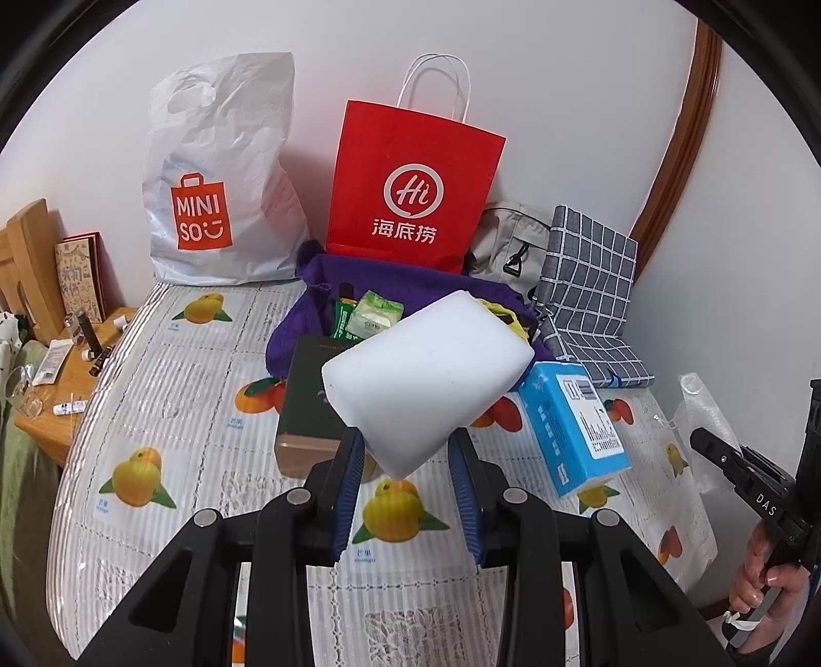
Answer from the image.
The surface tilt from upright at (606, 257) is 30°.
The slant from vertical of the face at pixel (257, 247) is 14°.
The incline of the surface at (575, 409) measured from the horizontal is 2°.
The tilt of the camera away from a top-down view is 51°.
